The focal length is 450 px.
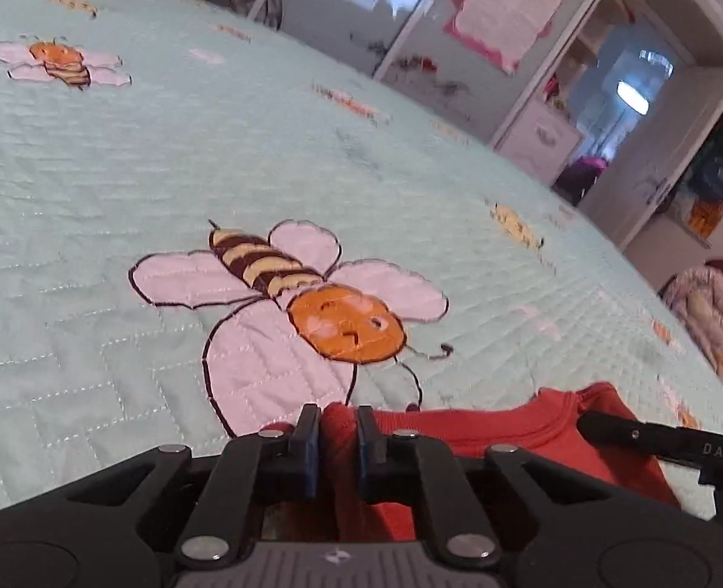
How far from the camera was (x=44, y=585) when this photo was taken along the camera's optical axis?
4.4cm

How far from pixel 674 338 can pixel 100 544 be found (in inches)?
41.94

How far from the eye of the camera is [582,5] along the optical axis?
5.687 feet

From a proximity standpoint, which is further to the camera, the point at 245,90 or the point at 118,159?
the point at 245,90

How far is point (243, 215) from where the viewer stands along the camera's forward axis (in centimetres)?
24.9

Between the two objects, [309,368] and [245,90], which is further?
[245,90]

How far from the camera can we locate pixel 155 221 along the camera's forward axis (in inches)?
7.85

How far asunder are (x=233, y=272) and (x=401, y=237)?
6.81 inches

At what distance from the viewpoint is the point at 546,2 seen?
174.4 cm

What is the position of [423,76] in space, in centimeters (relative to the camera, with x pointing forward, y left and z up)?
(198.9, -30.8, 104.7)

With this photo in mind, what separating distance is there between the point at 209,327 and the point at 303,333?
0.146ft

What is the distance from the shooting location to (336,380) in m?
0.185

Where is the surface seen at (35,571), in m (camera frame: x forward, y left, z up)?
(0.045, 0.050, -0.042)

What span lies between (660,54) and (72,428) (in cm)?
356.4

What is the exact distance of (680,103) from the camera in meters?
2.214

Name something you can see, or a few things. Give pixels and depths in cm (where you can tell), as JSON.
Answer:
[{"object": "pale green quilted bed", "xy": [42, 235], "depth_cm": 15.0}, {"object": "red garment", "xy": [502, 435]}]

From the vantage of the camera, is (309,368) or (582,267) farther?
(582,267)

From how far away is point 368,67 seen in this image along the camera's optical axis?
197.3cm
